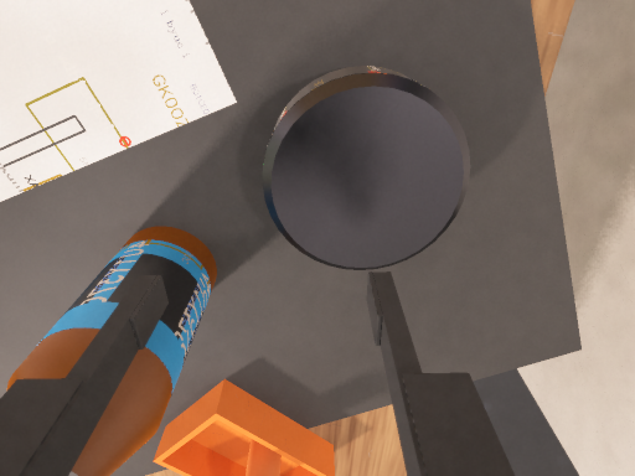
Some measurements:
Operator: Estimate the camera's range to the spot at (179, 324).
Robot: 15.9 centimetres
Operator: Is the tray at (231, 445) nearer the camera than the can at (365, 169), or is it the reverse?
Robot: the can
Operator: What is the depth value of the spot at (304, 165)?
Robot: 14.9 centimetres
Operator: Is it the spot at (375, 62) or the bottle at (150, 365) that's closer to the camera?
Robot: the bottle at (150, 365)
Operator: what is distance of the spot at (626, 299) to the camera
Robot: 51.7 centimetres
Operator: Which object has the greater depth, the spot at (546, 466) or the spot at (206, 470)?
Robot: the spot at (546, 466)
